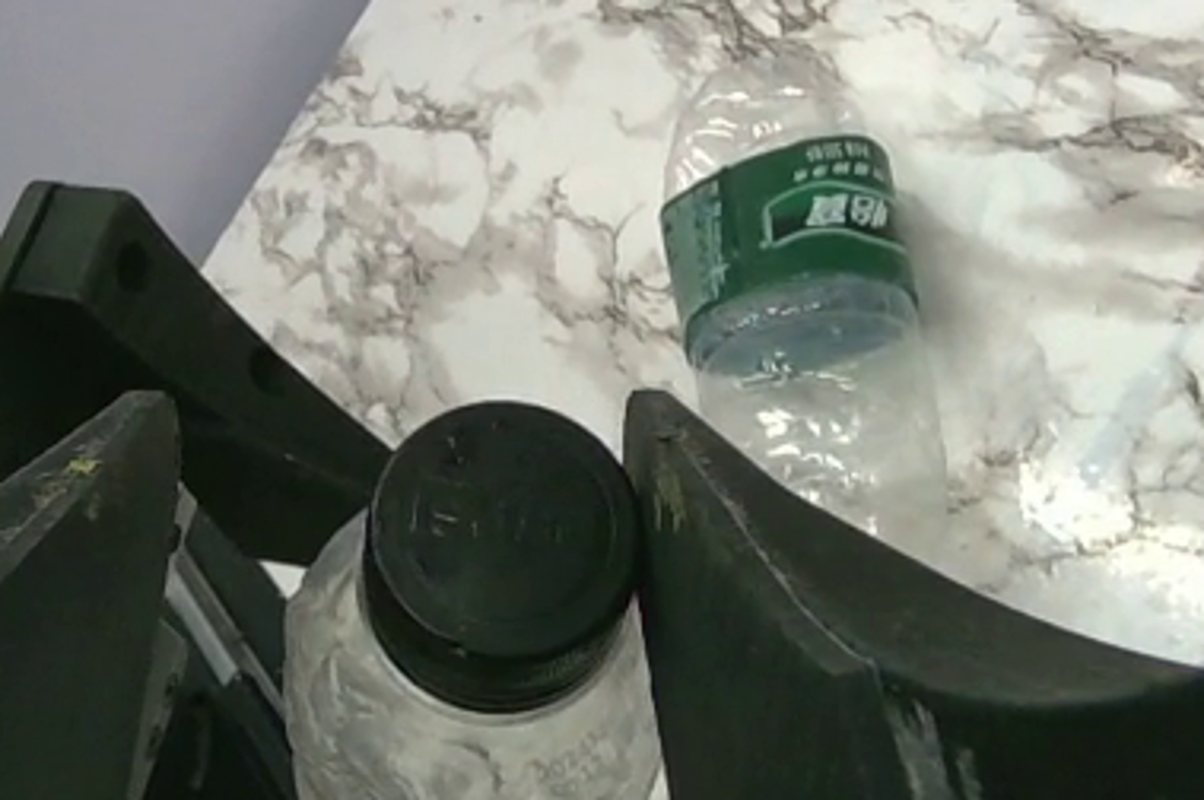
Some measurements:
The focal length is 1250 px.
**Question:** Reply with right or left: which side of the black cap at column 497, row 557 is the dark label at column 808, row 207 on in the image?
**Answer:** right

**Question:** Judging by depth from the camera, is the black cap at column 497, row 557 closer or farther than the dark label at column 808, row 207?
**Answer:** closer

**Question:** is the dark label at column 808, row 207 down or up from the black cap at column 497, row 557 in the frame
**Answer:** up

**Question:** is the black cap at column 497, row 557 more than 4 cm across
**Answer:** no

